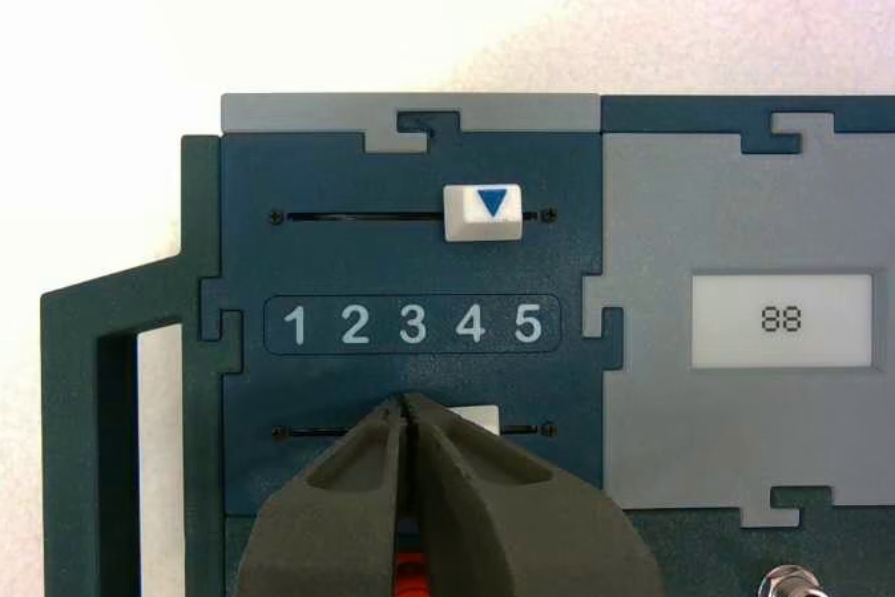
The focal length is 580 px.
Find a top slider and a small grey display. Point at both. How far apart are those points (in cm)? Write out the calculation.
Top slider: at (483, 213), depth ~ 13.7 cm
Small grey display: at (782, 322), depth ~ 15.4 cm
Difference across the image ~ 8.8 cm
Depth difference = 15.4 - 13.7 = 1.7 cm
Total distance = sqrt(difference across the image**2 + depth difference**2) = sqrt(8.8**2 + 1.7**2) = 9.0 cm
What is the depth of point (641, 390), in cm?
15.3
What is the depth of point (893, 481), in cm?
15.4
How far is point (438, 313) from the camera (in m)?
0.15
